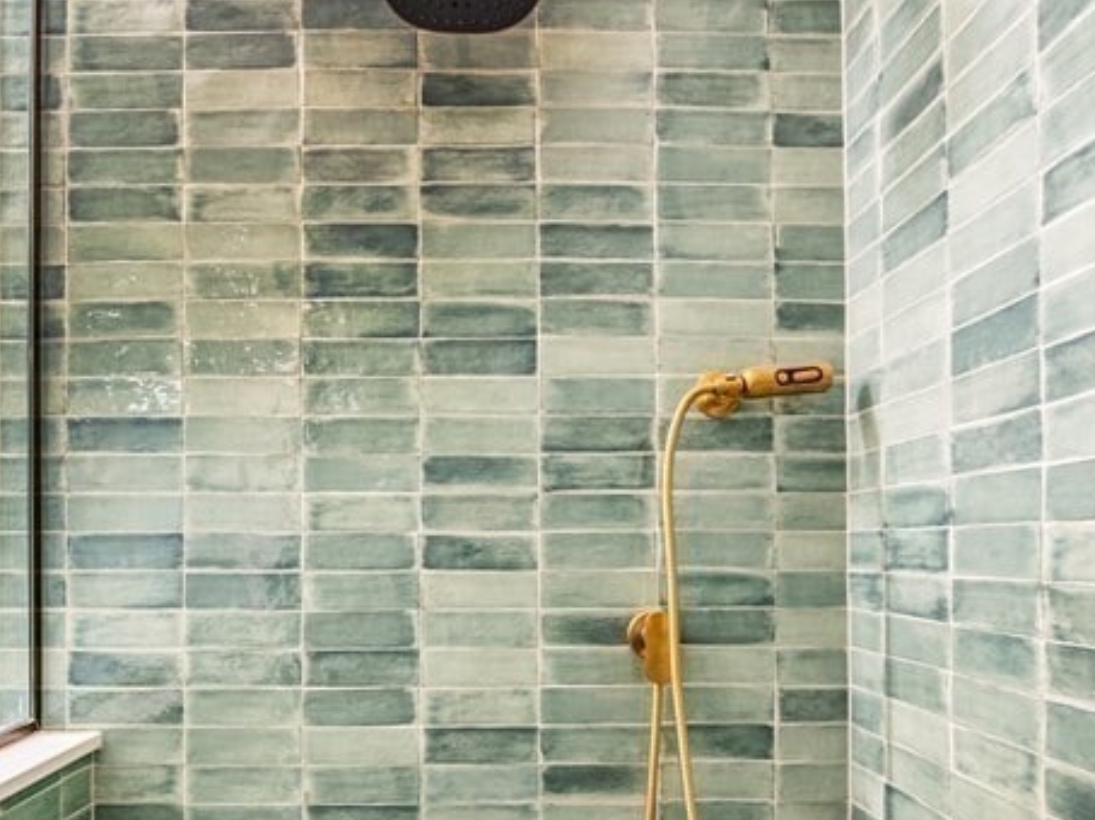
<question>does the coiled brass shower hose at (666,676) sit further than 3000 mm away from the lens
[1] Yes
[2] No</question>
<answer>[2]</answer>
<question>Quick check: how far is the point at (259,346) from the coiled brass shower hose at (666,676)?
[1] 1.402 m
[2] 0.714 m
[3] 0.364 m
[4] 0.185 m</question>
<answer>[2]</answer>
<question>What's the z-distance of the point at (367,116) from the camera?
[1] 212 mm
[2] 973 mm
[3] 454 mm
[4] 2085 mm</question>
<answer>[4]</answer>
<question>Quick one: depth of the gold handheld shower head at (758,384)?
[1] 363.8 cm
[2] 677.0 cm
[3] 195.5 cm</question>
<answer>[3]</answer>
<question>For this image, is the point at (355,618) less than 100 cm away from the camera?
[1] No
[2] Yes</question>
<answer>[1]</answer>
